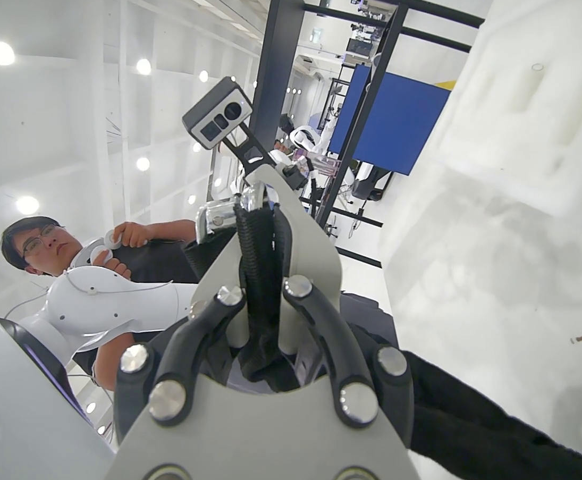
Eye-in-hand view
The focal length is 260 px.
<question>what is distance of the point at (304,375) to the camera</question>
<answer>I'd estimate 8.7 centimetres.</answer>
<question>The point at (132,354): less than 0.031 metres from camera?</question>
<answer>nope</answer>
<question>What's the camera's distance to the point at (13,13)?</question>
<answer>About 233.4 centimetres from the camera.</answer>
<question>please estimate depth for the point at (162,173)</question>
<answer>Approximately 503.1 centimetres.</answer>
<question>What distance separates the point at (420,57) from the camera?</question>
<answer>Roughly 270.8 centimetres.</answer>
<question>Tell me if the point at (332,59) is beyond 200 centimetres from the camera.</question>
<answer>yep</answer>
